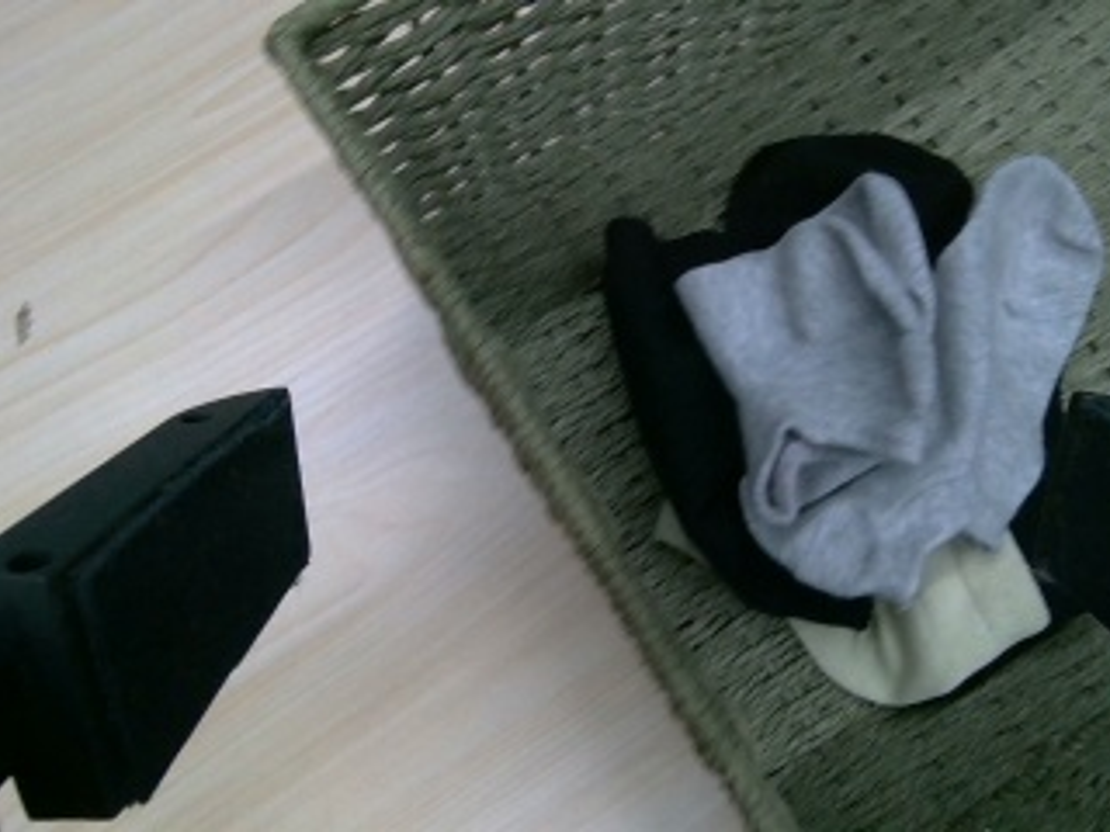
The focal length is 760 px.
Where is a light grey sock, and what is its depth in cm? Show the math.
Pixel: (861, 351)
Edges: (862, 176), (968, 532)
Size in the image = sqrt((968 - 862)^2 + (532 - 176)^2) = 371 px
True size: about 10.3 cm
Depth = focal length * true size / size in the image = 760 * 10.3 / 371 = 21.1 cm
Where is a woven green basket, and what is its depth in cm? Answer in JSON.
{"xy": [535, 116], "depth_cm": 23.8}
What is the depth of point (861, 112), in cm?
28.5
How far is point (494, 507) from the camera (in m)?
0.260
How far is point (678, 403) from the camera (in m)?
0.220
